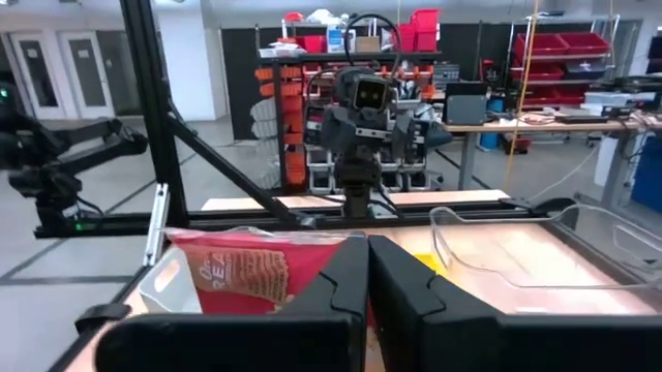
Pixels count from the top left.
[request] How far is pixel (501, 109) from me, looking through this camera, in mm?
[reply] 2738 mm.
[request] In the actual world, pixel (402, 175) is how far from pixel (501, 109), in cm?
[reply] 111.9 cm.
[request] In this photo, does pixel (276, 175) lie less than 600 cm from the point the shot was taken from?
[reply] Yes.
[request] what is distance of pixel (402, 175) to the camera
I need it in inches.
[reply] 93.1 in.
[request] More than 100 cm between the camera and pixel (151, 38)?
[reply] No.
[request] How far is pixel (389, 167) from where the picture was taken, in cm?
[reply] 230.4 cm.
